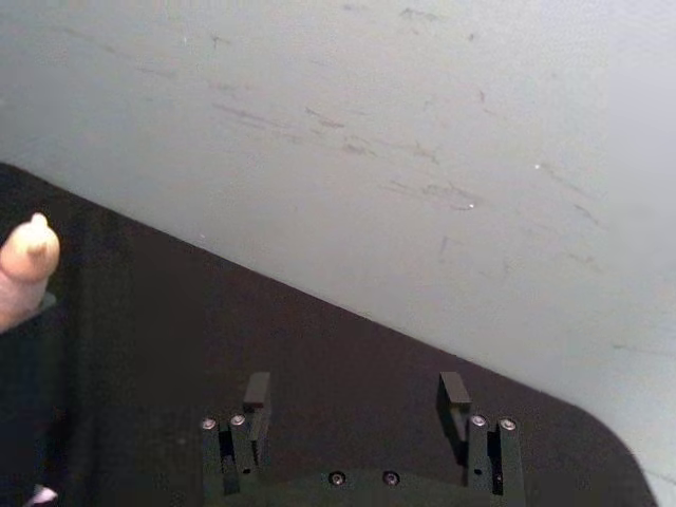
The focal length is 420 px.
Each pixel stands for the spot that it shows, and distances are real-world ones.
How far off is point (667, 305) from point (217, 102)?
1.502 ft

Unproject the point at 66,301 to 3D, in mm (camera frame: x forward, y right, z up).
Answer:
(339, -222, -39)

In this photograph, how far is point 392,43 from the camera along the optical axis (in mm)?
349

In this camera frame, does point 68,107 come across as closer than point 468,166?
No

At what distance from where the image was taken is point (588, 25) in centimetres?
30.6

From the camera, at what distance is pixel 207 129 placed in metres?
0.43

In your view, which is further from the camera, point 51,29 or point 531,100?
point 51,29

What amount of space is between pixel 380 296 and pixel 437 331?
0.07 meters

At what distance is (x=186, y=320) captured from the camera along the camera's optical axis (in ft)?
1.19

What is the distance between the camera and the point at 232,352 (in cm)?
34.7

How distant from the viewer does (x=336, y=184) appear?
40.9 centimetres

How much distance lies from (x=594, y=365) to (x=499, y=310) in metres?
0.11

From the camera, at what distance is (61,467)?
233 millimetres

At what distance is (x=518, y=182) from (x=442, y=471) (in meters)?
0.24

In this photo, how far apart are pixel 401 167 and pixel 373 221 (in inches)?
2.36

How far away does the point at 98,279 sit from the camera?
0.38 meters

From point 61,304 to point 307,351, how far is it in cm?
20.7

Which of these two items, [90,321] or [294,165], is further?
[294,165]

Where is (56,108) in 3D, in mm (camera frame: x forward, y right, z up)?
(469, -318, 166)

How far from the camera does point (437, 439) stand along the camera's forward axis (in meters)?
0.33

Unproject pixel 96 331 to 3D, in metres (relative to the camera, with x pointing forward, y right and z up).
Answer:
(0.324, -0.187, -0.061)
